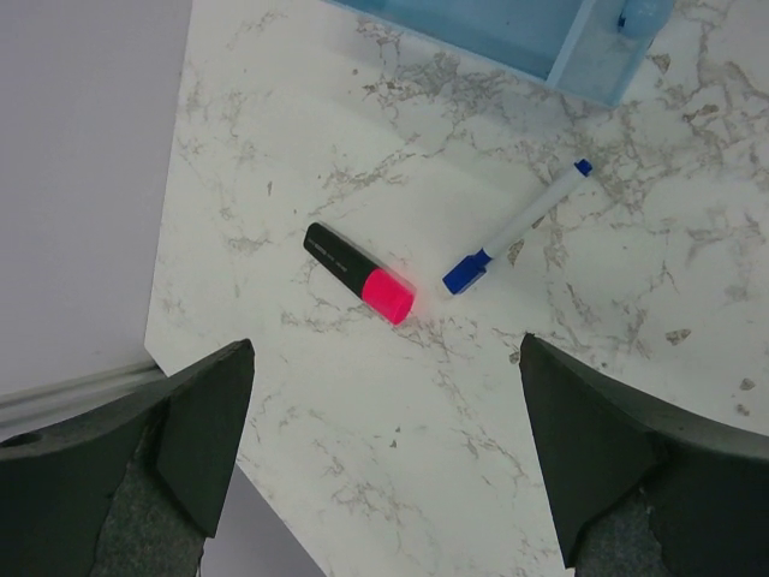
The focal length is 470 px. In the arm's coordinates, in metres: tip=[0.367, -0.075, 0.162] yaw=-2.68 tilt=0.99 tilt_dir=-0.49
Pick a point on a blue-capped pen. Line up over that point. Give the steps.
Blue-capped pen: at (517, 230)
Where the gripper would land: (564, 298)
Gap right in the image: about -0.026 m
Gap up in the image: about 0.036 m
Image right, in the arm's axes = (cos(yaw), sin(yaw)) = (cos(-2.68), sin(-2.68)) = (-0.895, -0.445)
Image up, in the arm's axes = (-sin(yaw), cos(yaw)) = (0.445, -0.895)
Move = gap right * image right + gap up * image up = -0.026 * (-0.895, -0.445) + 0.036 * (0.445, -0.895) = (0.039, -0.021) m
New position = tip + move = (0.367, -0.075) + (0.039, -0.021) = (0.406, -0.096) m
Distance to move = sqrt(0.039^2 + (-0.021)^2) = 0.044 m
Lined up before the move (within 0.02 m)? 0.044 >= 0.02, so no
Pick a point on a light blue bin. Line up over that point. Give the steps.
Light blue bin: at (517, 29)
Where the gripper would land: (564, 298)
Gap right in the image: about -0.028 m
Gap up in the image: about 0.142 m
Image right, in the arm's axes = (cos(yaw), sin(yaw)) = (cos(-2.68), sin(-2.68)) = (-0.895, -0.445)
Image up, in the arm's axes = (-sin(yaw), cos(yaw)) = (0.445, -0.895)
Move = gap right * image right + gap up * image up = -0.028 * (-0.895, -0.445) + 0.142 * (0.445, -0.895) = (0.088, -0.115) m
New position = tip + move = (0.367, -0.075) + (0.088, -0.115) = (0.455, -0.190) m
Distance to move = sqrt(0.088^2 + (-0.115)^2) = 0.145 m
Lined up before the move (within 0.02 m)? 0.145 >= 0.02, so no
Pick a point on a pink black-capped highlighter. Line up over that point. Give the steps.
Pink black-capped highlighter: at (358, 290)
Where the gripper would land: (564, 298)
Gap right in the image: about -0.137 m
Gap up in the image: about -0.006 m
Image right, in the arm's axes = (cos(yaw), sin(yaw)) = (cos(-2.68), sin(-2.68)) = (-0.895, -0.445)
Image up, in the arm's axes = (-sin(yaw), cos(yaw)) = (0.445, -0.895)
Move = gap right * image right + gap up * image up = -0.137 * (-0.895, -0.445) + (-0.006) * (0.445, -0.895) = (0.120, 0.066) m
New position = tip + move = (0.367, -0.075) + (0.120, 0.066) = (0.487, -0.009) m
Distance to move = sqrt(0.120^2 + 0.066^2) = 0.137 m
Lined up before the move (within 0.02 m)? 0.137 >= 0.02, so no
